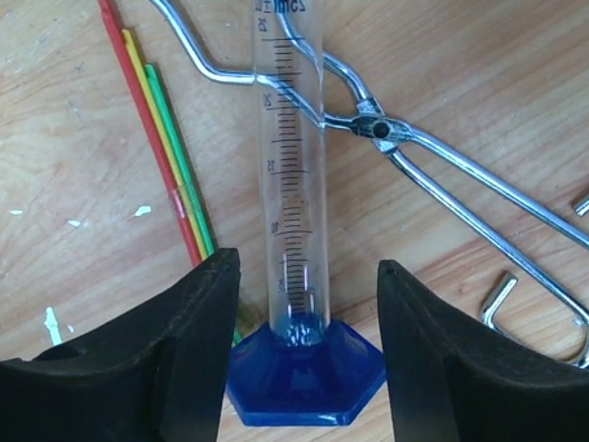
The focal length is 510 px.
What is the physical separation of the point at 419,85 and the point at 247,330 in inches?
4.26

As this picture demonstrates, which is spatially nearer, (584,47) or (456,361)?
(456,361)

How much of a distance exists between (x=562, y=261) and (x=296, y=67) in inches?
4.49

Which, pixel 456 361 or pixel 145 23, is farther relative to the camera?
pixel 145 23

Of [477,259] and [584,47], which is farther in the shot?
[477,259]

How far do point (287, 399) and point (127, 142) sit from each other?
0.10 metres

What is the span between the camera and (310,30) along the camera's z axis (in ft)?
0.49

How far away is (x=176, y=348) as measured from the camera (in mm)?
86

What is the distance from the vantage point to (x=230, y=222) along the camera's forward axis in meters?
0.18

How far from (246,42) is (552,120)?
0.10 m

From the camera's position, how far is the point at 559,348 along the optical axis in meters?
0.19

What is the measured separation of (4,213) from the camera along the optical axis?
18.3 centimetres

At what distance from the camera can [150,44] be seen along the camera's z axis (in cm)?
15.7

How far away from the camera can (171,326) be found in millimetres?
92

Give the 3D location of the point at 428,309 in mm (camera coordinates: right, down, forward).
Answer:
(27, 18, 102)

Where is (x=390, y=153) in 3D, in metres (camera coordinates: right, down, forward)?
(0.031, -0.022, 0.161)

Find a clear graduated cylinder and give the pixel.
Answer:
(291,147)

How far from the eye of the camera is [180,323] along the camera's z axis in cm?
9.3
